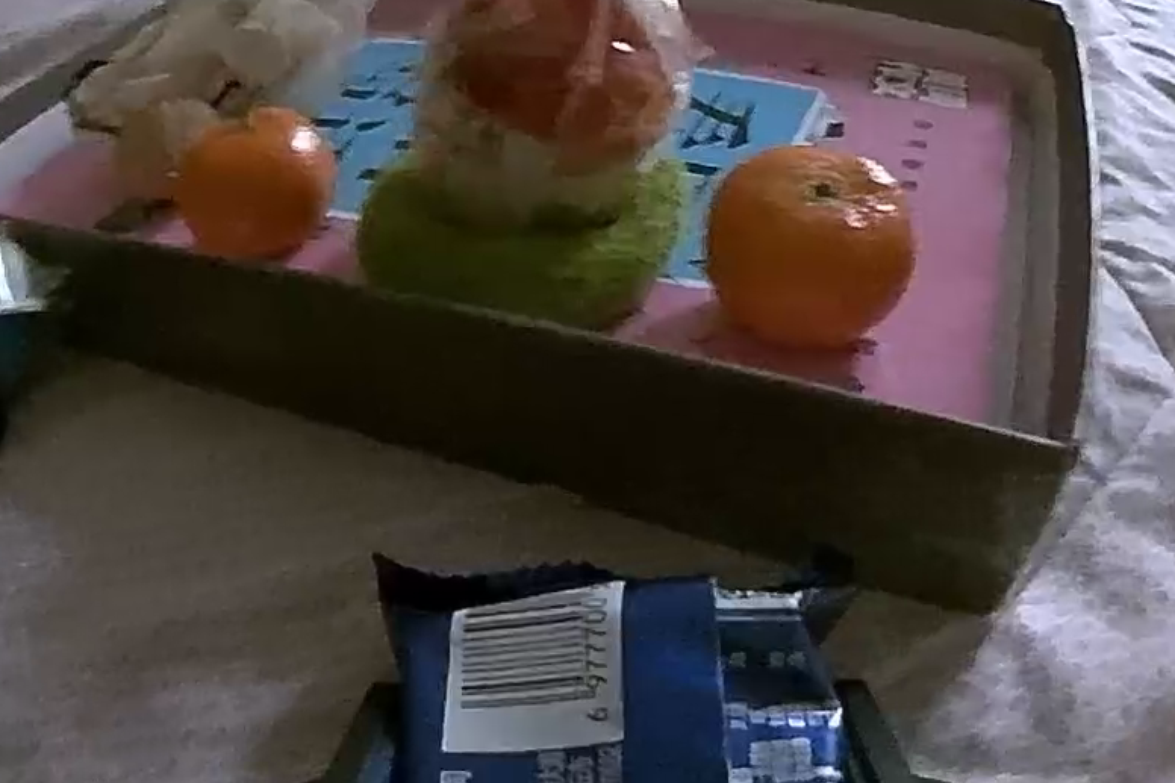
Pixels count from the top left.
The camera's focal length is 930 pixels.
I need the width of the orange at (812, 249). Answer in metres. 0.038
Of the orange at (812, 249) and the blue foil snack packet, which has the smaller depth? blue foil snack packet
